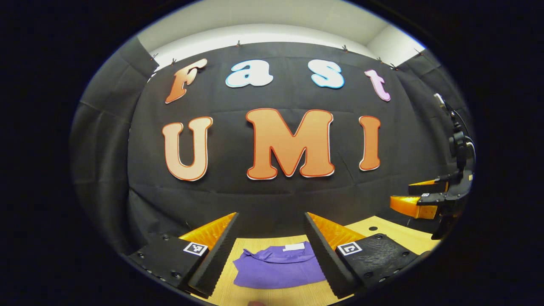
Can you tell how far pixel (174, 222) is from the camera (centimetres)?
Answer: 56.6 centimetres from the camera.
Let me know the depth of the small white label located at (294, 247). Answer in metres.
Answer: About 0.503 metres from the camera.
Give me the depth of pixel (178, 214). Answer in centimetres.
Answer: About 55.8 centimetres.
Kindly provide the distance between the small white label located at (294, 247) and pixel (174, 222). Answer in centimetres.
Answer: The distance is about 69.0 centimetres.
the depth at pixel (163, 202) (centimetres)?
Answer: Depth: 54.9 centimetres.
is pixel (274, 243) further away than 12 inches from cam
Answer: yes
